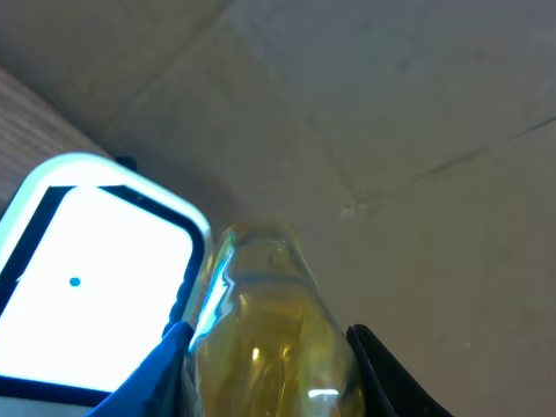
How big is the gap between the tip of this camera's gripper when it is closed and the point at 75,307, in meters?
0.094

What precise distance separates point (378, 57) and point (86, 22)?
17.1 centimetres

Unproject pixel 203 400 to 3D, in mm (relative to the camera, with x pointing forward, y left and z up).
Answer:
(73, 14, -37)

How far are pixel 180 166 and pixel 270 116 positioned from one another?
0.279 ft

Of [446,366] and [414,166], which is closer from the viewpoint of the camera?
[414,166]

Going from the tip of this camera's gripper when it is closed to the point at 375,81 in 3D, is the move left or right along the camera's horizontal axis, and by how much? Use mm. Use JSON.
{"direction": "right", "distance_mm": 52}

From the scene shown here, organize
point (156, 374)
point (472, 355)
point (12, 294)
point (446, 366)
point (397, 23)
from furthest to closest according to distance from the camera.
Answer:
point (446, 366)
point (472, 355)
point (397, 23)
point (12, 294)
point (156, 374)

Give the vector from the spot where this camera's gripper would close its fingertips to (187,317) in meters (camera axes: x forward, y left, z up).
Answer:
(0.081, 0.043, -0.017)

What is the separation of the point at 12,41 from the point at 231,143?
14.8 cm

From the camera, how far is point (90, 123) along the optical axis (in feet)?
0.871

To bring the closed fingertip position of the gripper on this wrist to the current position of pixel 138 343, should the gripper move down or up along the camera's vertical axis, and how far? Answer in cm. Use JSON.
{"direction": "down", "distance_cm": 2.3}

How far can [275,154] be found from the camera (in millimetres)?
250

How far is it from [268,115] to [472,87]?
0.114 meters

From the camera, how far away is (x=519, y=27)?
6.65 inches

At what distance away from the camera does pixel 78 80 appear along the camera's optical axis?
0.245 m

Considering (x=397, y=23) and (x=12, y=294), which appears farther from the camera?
(x=397, y=23)

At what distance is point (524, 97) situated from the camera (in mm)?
188

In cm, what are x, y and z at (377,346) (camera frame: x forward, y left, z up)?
(7.9, -2.1, -2.9)

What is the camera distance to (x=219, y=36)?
0.679ft

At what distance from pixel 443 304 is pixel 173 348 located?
28.1cm

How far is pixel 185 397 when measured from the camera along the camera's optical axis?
0.082 metres

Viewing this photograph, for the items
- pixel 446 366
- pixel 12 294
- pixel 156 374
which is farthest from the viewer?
pixel 446 366

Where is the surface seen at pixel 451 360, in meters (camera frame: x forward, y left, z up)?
(0.356, -0.166, -0.146)

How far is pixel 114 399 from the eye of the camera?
6.1cm

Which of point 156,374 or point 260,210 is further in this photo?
point 260,210

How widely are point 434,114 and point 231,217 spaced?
6.49 inches

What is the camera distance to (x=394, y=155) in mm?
229
